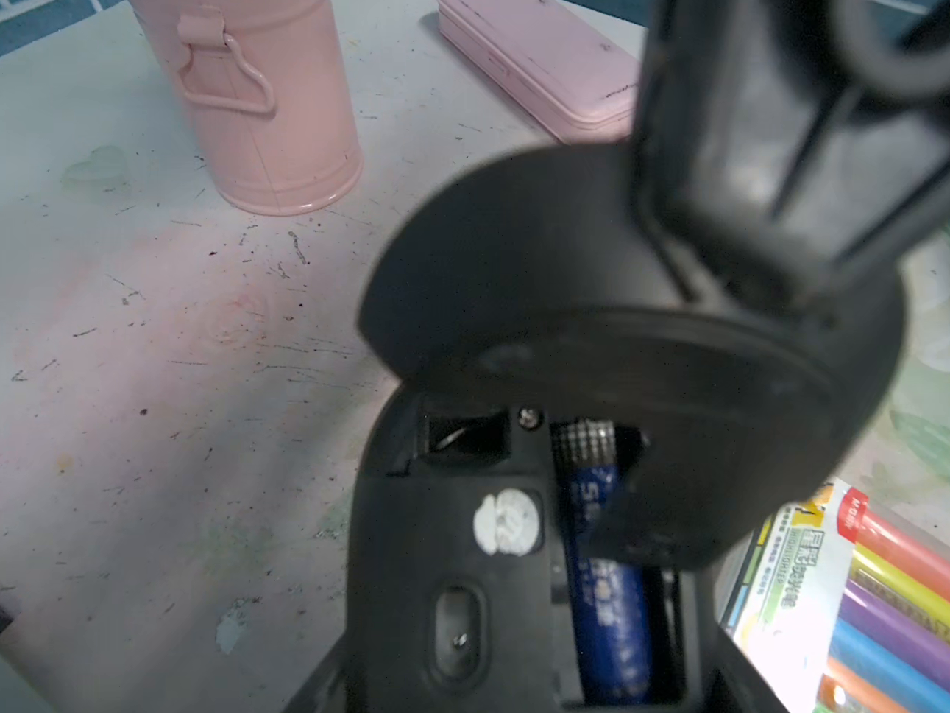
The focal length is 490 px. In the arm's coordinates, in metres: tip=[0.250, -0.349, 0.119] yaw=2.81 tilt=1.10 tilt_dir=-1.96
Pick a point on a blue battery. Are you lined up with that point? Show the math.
Blue battery: pixel (628, 644)
Where the gripper would land, going straight down: (504, 677)
Offset right in the image ≈ 0.010 m
Offset up in the image ≈ -0.006 m (measured in the arm's xy plane; from this camera angle, the point appears above the landing spot)
Image right, in the arm's axes = (cos(yaw), sin(yaw)) = (cos(2.81), sin(2.81)) = (-0.946, 0.326)
Image up, in the arm's axes = (-sin(yaw), cos(yaw)) = (-0.326, -0.946)
Move = offset right * image right + offset up * image up = 0.010 * (-0.946, 0.326) + (-0.006) * (-0.326, -0.946) = (-0.008, 0.009) m
New position = tip + move = (0.250, -0.349) + (-0.008, 0.009) = (0.242, -0.340) m
Distance to move = sqrt((-0.008)^2 + 0.009^2) = 0.012 m
Lined up (within 0.02 m)? 0.012 < 0.02, so yes
